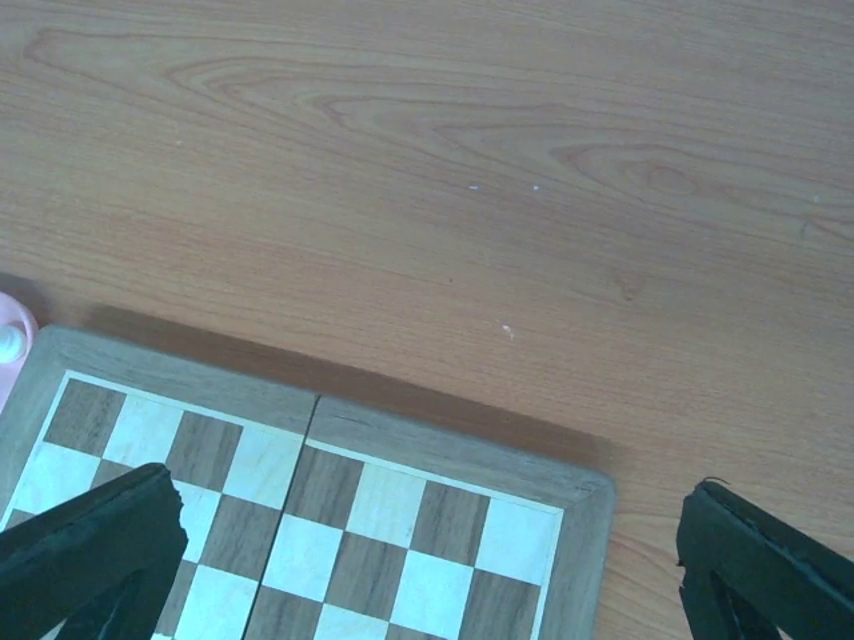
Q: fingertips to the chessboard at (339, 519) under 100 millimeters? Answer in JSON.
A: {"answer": false}
